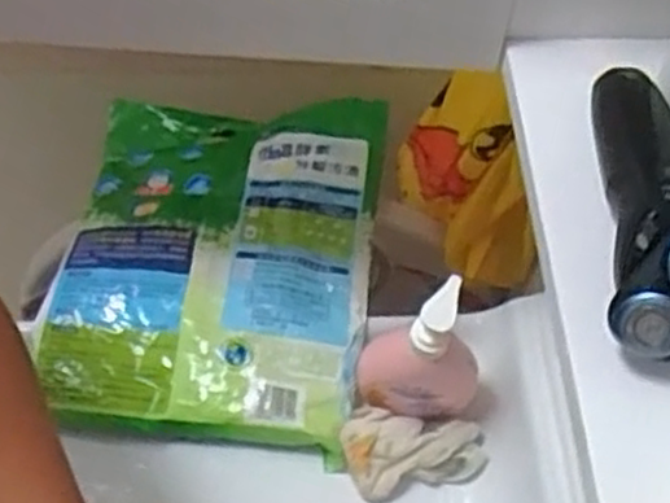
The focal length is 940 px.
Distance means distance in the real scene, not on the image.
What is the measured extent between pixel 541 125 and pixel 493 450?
11.67 inches

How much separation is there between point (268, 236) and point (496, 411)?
0.752 ft

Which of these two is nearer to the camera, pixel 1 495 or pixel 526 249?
pixel 1 495

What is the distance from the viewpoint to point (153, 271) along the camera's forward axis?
0.75 metres

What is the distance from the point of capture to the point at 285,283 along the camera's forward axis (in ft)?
2.45

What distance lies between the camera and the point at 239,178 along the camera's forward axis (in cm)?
80.7

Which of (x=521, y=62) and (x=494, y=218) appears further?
(x=494, y=218)

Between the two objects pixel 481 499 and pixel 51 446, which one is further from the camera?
pixel 481 499

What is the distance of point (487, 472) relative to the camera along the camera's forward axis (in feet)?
2.36

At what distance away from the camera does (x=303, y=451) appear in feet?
2.41

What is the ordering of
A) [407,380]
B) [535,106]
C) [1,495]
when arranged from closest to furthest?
[1,495] → [535,106] → [407,380]

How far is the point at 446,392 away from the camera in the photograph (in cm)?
67.7

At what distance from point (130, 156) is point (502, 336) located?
1.208 ft

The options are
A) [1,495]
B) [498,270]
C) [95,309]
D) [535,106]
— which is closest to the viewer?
[1,495]

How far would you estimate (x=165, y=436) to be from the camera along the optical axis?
2.374ft

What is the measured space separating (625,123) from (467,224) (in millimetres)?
391

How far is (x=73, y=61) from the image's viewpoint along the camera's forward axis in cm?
91.1

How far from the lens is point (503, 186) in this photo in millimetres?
777

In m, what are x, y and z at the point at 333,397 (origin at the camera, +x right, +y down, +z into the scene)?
(-0.001, 0.112, 0.725)

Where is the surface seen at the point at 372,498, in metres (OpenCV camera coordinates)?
(0.029, 0.188, 0.718)

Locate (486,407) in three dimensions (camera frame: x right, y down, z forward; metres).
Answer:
(0.120, 0.124, 0.747)

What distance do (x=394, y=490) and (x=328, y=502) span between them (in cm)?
5.1

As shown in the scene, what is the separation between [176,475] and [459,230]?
0.32m
